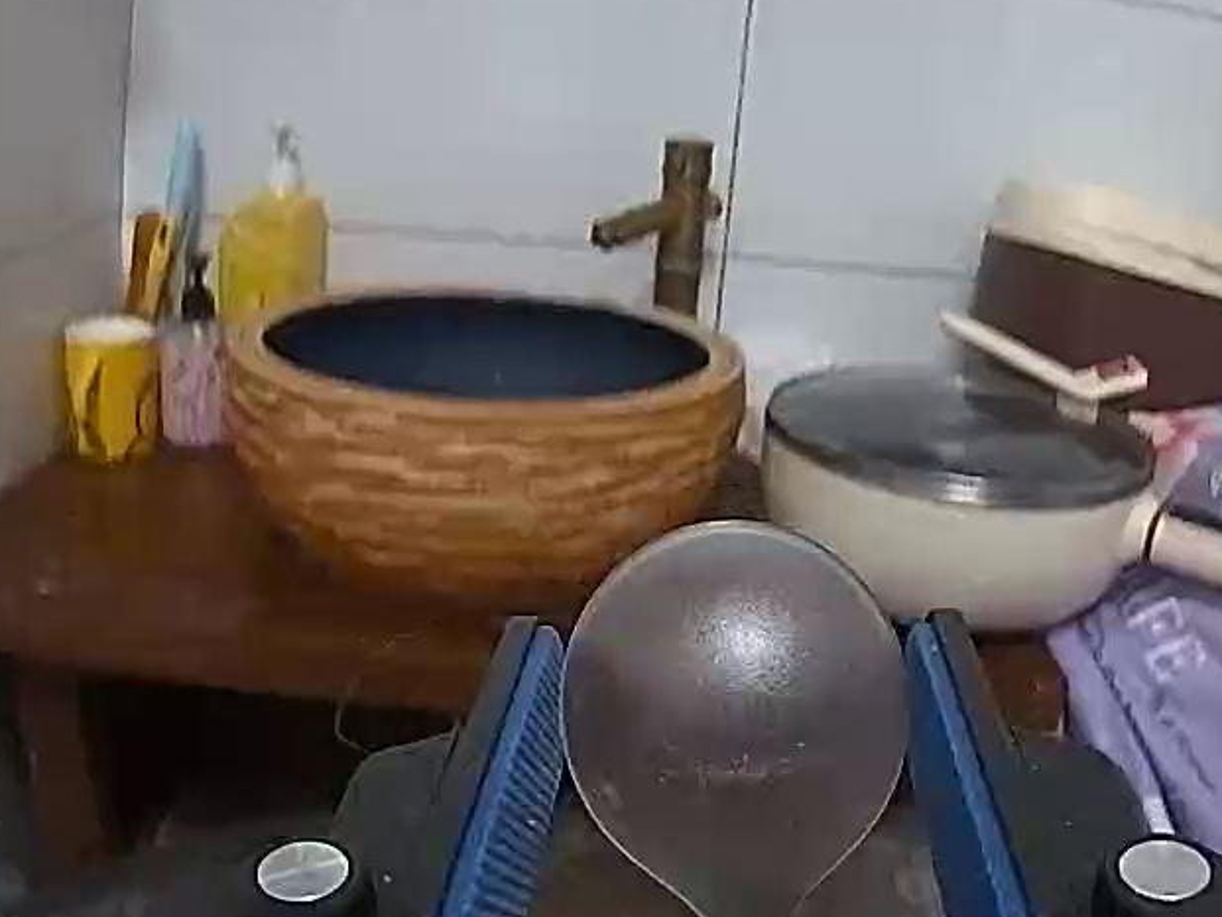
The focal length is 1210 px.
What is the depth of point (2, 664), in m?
0.79
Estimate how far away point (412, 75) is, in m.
1.08
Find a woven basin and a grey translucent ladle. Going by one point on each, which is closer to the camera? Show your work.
Woven basin: at (481, 435), depth ~ 71.3 cm
Grey translucent ladle: at (736, 685), depth ~ 12.4 cm
Comparison: 12.4 < 71.3
Closer: grey translucent ladle
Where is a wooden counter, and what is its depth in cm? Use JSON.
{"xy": [91, 563], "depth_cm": 75.2}
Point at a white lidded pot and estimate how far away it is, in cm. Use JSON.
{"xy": [959, 494], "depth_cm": 74.0}
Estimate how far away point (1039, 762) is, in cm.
9.4
